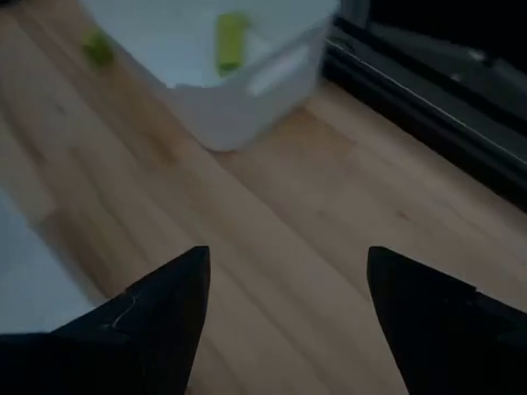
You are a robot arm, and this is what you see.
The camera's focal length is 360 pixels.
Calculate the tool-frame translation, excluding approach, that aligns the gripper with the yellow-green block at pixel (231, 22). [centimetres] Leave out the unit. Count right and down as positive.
[-3.8, -9.6]
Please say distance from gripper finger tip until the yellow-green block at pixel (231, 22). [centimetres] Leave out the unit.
30.5
